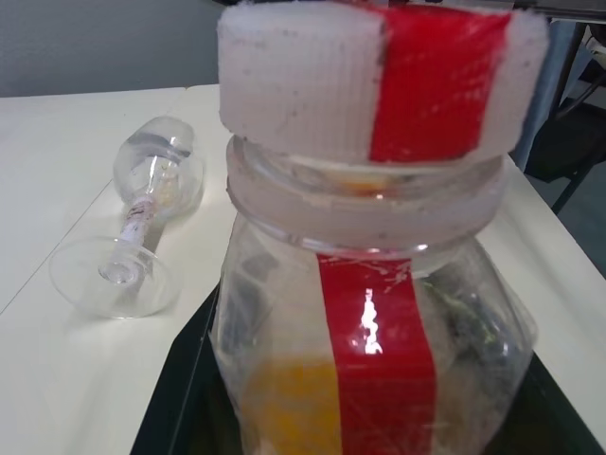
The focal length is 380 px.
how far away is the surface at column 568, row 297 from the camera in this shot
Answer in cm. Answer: 24.8 cm
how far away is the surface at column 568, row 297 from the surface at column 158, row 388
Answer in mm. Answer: 276 mm
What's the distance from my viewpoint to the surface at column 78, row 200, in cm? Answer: 36.8 cm
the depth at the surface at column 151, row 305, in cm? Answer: 25.2 cm
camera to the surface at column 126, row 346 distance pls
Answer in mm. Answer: 232 mm
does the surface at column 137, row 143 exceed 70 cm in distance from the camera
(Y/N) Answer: N
